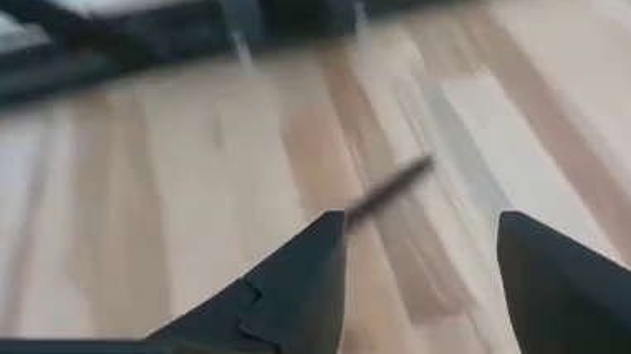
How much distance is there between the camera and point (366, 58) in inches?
17.98

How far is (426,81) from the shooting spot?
427 millimetres

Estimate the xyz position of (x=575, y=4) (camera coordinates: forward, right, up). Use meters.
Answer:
(0.464, 0.240, 0.159)

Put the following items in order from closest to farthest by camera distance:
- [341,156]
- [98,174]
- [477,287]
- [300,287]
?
1. [300,287]
2. [477,287]
3. [341,156]
4. [98,174]

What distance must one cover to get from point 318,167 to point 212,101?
122 millimetres

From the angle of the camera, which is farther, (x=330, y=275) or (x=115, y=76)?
(x=115, y=76)

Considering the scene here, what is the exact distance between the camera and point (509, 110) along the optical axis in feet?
1.286

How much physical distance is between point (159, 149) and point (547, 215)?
11.21 inches

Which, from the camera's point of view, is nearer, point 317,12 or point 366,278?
point 366,278

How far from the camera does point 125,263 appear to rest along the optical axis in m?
0.362

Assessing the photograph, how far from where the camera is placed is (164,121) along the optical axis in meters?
0.444

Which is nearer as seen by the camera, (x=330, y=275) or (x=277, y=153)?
(x=330, y=275)

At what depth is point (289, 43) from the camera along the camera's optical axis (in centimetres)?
48.4

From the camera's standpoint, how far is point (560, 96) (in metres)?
0.392

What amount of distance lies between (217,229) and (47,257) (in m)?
0.113

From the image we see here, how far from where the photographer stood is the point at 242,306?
68mm

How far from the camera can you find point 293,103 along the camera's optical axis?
43.5 centimetres

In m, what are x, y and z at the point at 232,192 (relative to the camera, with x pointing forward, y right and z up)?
(0.385, -0.056, -0.010)

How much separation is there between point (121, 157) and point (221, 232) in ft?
0.379

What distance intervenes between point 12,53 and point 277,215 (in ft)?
1.032

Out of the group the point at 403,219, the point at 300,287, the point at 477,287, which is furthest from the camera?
the point at 403,219

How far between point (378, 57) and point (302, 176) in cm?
14.0

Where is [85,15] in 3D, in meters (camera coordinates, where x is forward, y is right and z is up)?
(0.442, -0.182, 0.129)
